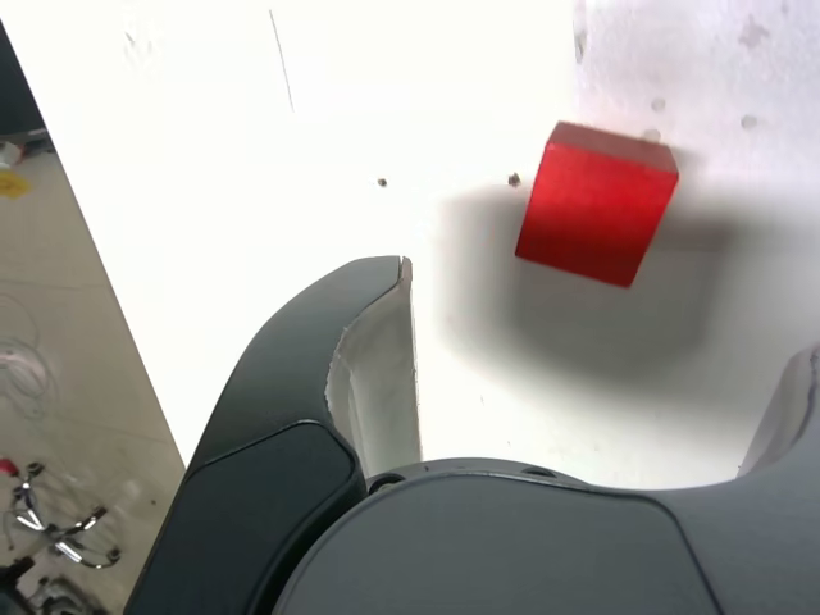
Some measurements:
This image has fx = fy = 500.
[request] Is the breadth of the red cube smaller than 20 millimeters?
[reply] No.
